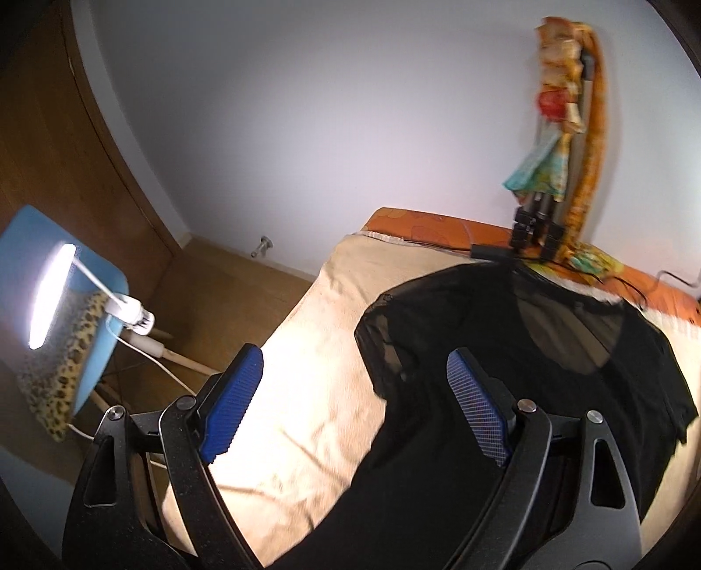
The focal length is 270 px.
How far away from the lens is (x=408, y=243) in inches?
15.12

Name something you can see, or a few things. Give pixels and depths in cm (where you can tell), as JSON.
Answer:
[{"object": "blanket", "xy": [307, 417], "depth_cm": 25.2}, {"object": "lit lamp", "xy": [51, 298]}, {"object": "short sleeve", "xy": [386, 347], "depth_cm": 28.4}, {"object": "blue chair", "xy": [107, 275]}]

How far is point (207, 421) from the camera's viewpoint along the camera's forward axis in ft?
0.202

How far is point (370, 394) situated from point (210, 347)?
2.538 ft

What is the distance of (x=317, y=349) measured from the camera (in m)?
0.304

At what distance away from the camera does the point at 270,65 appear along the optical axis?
0.352 m

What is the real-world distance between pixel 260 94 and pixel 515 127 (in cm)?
45.1

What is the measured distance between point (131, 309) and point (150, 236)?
934mm

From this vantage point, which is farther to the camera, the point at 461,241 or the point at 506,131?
the point at 461,241

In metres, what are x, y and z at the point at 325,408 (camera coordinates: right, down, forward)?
(-0.028, 0.133, 0.255)

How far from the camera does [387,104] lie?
330 millimetres

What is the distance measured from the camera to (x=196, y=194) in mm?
893

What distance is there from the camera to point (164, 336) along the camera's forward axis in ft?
2.819

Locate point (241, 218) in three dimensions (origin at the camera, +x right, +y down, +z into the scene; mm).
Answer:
(-375, -205, 836)

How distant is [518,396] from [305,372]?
0.227 metres

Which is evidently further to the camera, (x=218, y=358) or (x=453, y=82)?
(x=218, y=358)

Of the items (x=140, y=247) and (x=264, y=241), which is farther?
(x=140, y=247)

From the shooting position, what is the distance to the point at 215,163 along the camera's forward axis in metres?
0.673
